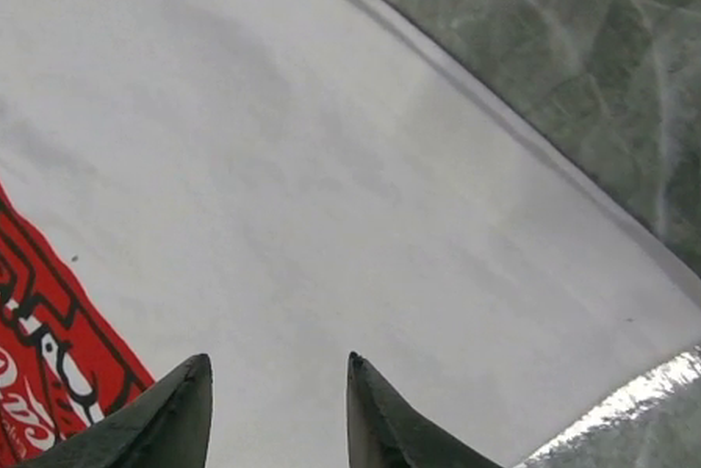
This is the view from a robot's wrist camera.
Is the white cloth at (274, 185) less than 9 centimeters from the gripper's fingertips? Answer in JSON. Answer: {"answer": false}
